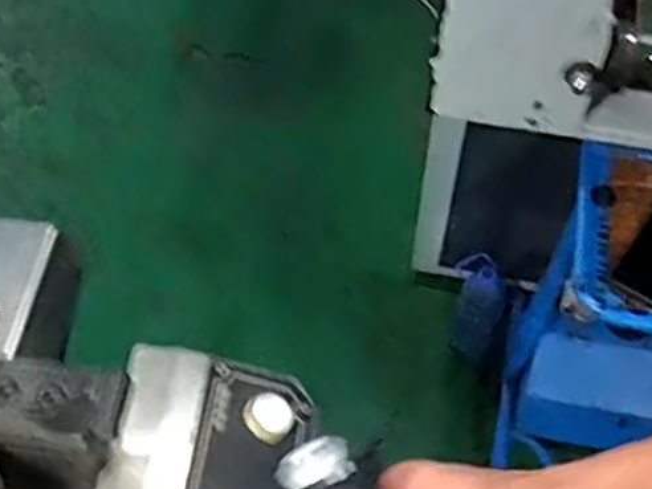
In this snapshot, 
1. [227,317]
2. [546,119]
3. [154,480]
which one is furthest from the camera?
[227,317]

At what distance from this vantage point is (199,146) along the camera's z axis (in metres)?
2.009

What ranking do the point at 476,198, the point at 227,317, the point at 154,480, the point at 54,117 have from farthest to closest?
the point at 54,117 → the point at 227,317 → the point at 476,198 → the point at 154,480

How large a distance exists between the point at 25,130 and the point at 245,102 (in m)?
0.496

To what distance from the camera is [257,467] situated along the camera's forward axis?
0.661 meters

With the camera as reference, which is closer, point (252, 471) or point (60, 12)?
point (252, 471)

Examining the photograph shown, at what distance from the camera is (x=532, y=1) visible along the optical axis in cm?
69.1

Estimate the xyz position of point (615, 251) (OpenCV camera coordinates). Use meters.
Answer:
(0.353, 0.008, 1.011)

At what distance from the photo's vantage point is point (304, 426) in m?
0.677

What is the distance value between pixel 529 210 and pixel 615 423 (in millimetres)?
373

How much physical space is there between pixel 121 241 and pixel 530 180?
82.5 centimetres

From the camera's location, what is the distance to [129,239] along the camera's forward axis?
5.575 ft

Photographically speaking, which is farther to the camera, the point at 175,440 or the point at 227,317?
the point at 227,317

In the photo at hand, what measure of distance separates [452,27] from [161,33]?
1.420 metres

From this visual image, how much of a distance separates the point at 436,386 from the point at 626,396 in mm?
341

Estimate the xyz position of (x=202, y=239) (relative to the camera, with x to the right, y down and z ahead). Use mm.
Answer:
(-254, -9, 1770)

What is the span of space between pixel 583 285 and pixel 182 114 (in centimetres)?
126.1

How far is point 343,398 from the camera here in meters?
1.452

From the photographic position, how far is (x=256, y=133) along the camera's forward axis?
2046mm

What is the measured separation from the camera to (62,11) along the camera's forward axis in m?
2.020

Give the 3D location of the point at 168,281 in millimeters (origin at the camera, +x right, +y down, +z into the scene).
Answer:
(-302, 73, 1653)

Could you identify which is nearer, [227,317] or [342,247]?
[227,317]

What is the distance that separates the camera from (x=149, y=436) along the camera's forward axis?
66.8 centimetres
